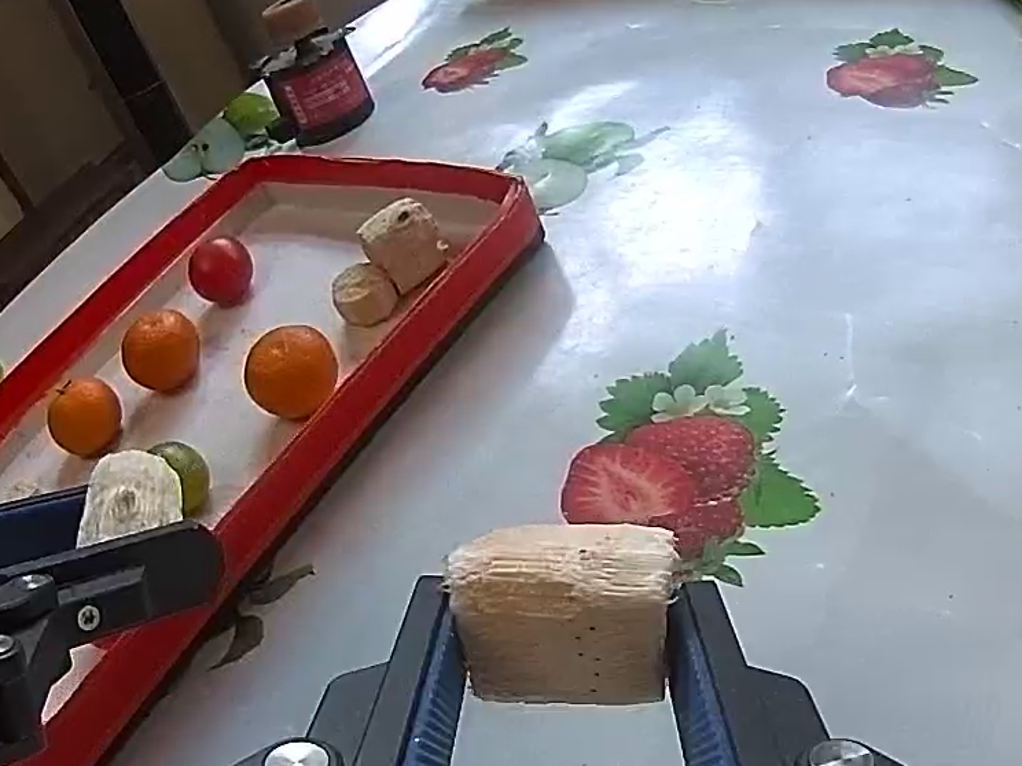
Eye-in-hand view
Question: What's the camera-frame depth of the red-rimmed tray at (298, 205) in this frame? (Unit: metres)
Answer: about 0.434 m

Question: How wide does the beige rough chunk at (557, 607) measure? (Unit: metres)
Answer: about 0.028 m

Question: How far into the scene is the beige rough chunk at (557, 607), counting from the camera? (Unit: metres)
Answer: about 0.106 m

